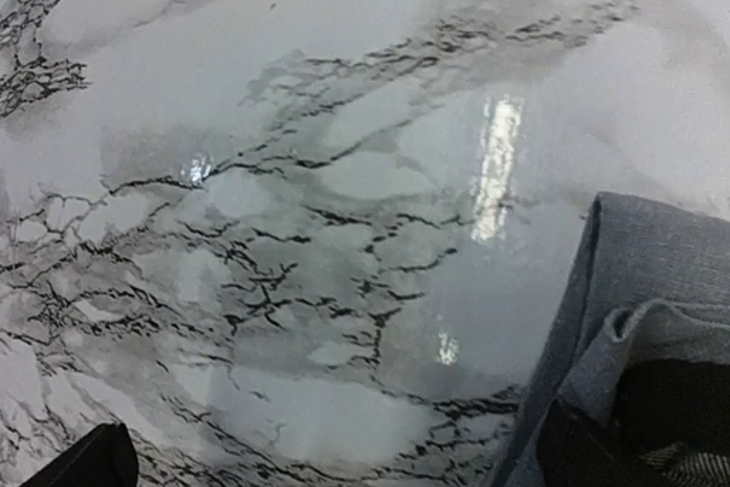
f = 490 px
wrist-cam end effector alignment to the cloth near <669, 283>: 0.08 metres to the right and 0.03 metres up
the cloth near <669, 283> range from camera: 0.09 metres
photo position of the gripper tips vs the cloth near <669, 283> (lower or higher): lower
